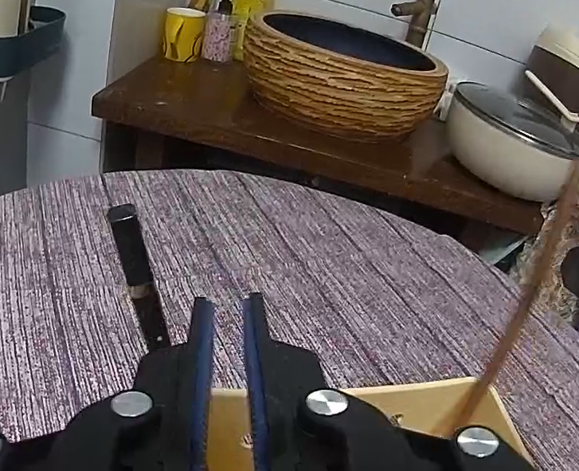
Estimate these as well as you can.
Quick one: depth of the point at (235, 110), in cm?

79.9 cm

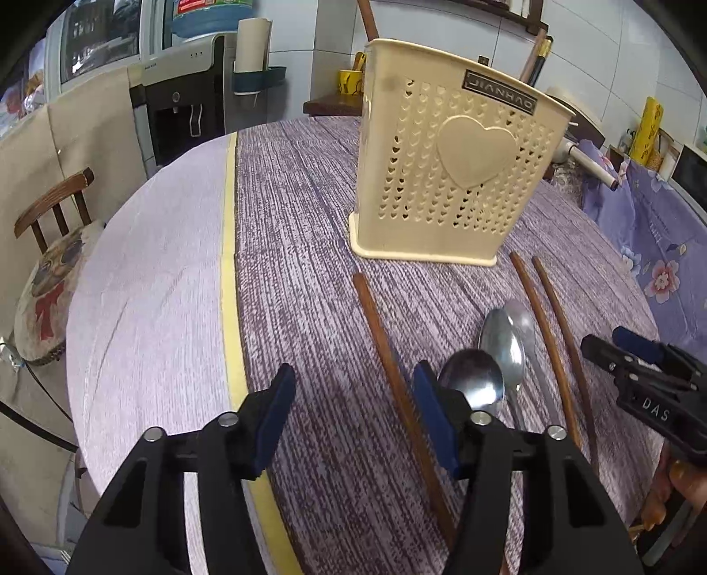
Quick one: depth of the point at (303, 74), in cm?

62.9 cm

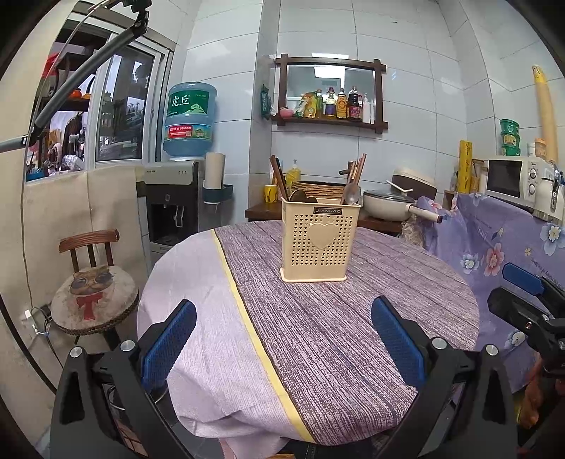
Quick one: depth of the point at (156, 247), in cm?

98.5 cm

